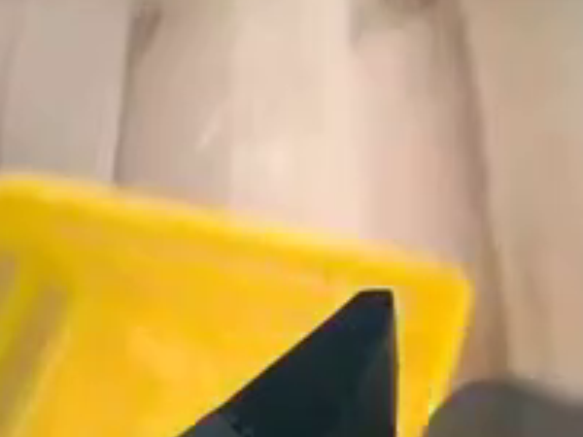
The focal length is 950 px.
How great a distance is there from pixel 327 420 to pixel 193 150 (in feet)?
0.94

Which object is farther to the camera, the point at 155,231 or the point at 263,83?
the point at 263,83

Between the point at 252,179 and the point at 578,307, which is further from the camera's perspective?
the point at 252,179

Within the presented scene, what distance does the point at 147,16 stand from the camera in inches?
15.31

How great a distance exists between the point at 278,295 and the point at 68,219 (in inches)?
2.61

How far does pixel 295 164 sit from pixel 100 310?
0.268ft

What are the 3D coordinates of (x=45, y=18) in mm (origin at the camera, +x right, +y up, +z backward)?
(-98, 81, -399)

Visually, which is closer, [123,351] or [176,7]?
[123,351]

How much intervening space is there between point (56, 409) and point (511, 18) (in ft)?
0.69

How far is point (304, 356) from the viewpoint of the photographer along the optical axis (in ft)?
0.28

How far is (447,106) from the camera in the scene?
340mm

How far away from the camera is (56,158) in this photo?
14.30 inches

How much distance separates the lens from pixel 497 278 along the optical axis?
1.000 feet

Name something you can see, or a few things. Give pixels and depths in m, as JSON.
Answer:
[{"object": "yellow basket", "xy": [103, 359], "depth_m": 0.320}]

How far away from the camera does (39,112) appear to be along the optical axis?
1.232ft

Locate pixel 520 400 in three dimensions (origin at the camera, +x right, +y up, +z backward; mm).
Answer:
(70, -56, -284)

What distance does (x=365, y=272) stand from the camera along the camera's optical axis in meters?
0.26

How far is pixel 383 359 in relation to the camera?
0.286 feet
